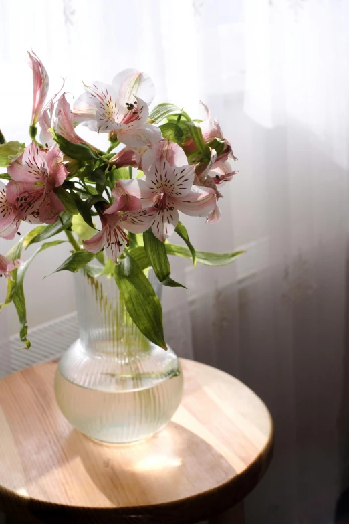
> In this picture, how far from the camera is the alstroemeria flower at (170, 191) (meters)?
0.944
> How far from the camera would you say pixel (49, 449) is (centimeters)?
119.4
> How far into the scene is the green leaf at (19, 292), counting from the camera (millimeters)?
1072
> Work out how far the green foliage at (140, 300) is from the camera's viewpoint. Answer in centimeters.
106.5
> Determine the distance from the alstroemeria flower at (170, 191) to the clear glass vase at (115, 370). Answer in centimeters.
29.0
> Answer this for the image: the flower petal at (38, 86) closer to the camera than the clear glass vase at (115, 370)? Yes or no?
Yes
